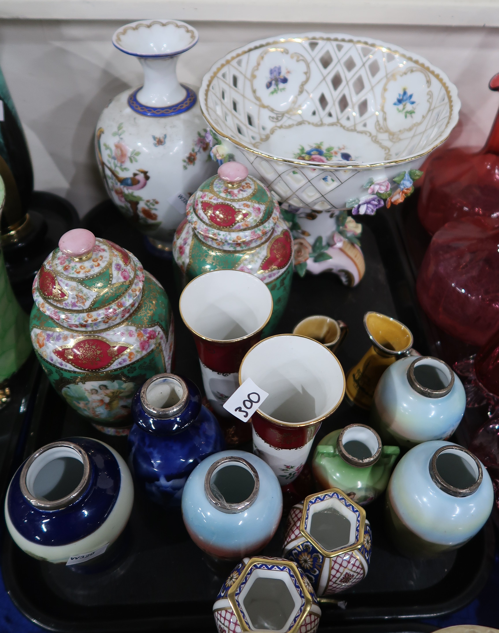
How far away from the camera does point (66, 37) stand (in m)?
1.00

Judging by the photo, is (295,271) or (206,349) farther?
(295,271)

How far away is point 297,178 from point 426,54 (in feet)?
1.87

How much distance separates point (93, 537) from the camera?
585mm

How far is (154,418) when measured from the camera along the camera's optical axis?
0.61 metres

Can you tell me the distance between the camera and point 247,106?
96 centimetres

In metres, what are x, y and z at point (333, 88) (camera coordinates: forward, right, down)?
(0.99, 0.17, -0.48)

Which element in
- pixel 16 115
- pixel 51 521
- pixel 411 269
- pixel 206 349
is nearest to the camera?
pixel 51 521

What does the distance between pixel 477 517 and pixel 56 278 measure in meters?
0.62

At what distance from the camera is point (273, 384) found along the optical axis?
27.3 inches

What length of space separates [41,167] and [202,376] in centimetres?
82

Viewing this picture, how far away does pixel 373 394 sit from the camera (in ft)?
2.70

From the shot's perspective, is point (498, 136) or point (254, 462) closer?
point (254, 462)

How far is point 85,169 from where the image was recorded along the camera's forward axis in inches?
49.5

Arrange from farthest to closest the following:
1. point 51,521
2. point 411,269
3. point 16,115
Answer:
point 411,269 → point 16,115 → point 51,521

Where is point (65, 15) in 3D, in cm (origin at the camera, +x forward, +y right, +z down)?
(94, -37, -60)

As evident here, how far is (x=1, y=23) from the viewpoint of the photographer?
3.19 ft

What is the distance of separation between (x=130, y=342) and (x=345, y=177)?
1.37 ft

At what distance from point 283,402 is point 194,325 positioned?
181mm

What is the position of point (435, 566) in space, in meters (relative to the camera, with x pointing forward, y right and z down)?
(0.74, 0.29, 0.39)

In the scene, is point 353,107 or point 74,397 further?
point 353,107

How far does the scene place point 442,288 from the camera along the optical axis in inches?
35.4

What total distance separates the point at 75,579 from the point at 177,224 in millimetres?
654
